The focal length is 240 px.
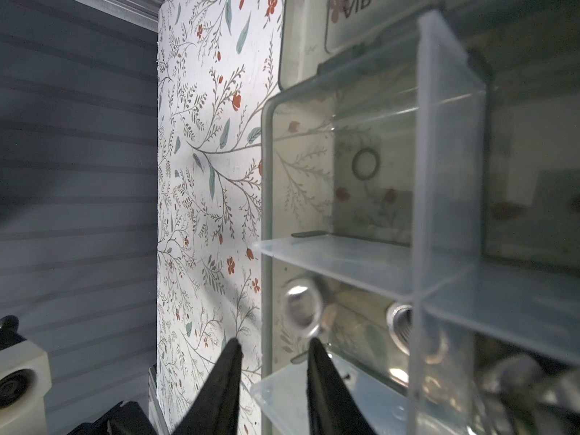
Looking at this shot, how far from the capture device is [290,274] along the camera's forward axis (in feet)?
0.434

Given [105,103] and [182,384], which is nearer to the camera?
[182,384]

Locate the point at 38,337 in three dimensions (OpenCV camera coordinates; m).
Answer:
(-0.467, 0.209, 0.426)

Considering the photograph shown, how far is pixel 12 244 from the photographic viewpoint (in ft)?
1.245

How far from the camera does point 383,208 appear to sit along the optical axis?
12.6 centimetres

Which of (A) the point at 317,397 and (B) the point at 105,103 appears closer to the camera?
(A) the point at 317,397

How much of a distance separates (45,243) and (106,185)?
0.442 ft

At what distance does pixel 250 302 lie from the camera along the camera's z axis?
0.226 meters

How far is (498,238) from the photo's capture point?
95 mm

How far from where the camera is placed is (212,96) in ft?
0.858

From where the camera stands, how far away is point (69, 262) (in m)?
0.436

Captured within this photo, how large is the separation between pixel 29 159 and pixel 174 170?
0.255m

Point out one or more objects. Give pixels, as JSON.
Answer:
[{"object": "silver nut", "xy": [302, 306]}]

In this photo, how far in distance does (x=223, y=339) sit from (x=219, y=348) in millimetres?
18

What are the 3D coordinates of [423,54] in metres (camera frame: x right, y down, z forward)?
(0.031, -0.035, 0.057)

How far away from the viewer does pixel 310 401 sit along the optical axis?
92 mm

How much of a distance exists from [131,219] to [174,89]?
11.16 inches

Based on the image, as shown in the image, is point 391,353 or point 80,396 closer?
point 391,353
